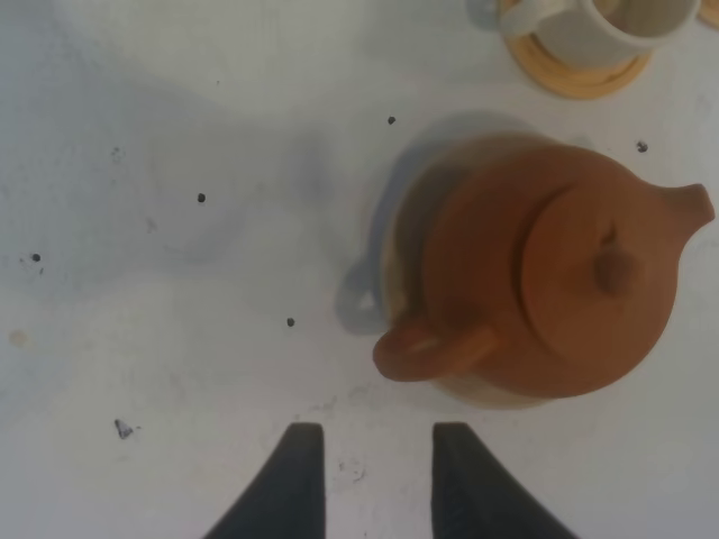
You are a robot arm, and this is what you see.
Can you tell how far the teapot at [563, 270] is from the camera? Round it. Roughly 0.21 meters from the viewpoint.
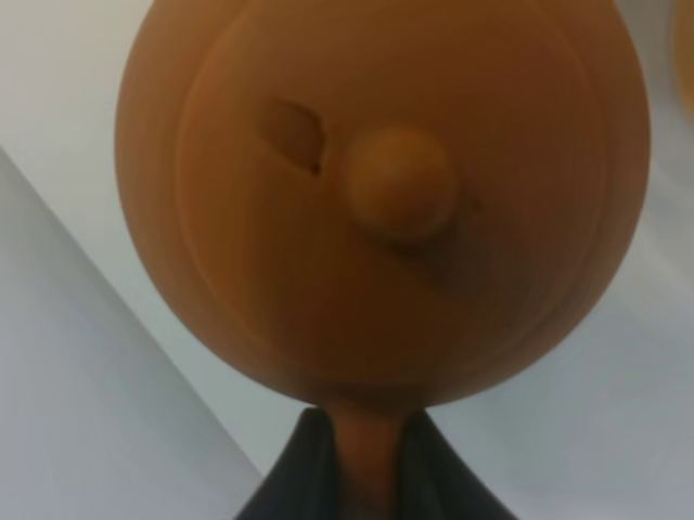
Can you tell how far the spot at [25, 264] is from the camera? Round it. Roughly 0.33 meters from the viewpoint.
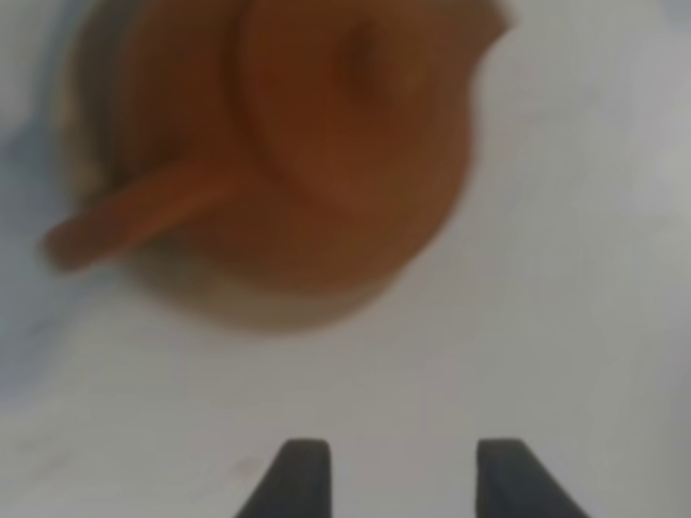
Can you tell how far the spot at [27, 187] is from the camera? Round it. Roughly 0.23 meters from the viewpoint.
